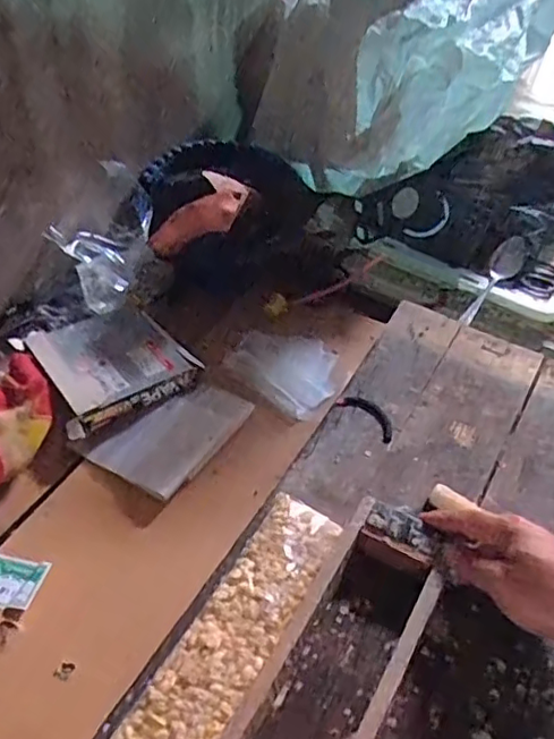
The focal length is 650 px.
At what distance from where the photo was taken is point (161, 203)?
2.473ft

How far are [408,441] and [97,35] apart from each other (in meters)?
0.530

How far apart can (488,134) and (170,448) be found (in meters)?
0.564

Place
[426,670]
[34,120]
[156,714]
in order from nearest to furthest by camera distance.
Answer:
[156,714], [426,670], [34,120]

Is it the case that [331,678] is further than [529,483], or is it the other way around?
[529,483]

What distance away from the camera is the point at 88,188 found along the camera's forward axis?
29.53 inches

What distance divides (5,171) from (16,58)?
0.106 m

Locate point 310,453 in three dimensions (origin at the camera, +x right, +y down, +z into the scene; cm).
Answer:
(3.3, 8.3, 63.3)

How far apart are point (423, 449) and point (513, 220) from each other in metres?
0.369

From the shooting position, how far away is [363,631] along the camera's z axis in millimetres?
519

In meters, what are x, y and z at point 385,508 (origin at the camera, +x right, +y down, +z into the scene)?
(0.094, 0.119, 0.556)

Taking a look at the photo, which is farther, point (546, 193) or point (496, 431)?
point (546, 193)

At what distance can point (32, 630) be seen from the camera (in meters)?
0.540

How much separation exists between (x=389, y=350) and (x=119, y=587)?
0.372 metres

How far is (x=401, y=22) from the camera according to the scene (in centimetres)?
62.9

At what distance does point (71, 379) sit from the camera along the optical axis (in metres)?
0.686

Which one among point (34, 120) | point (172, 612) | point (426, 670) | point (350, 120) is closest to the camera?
point (426, 670)

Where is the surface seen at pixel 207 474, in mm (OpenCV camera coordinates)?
(-69, 105, 650)

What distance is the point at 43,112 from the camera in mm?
657

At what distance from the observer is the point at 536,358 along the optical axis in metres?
0.723

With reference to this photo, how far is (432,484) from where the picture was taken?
617 mm

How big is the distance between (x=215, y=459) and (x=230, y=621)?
0.662 feet

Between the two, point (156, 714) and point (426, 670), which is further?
point (426, 670)
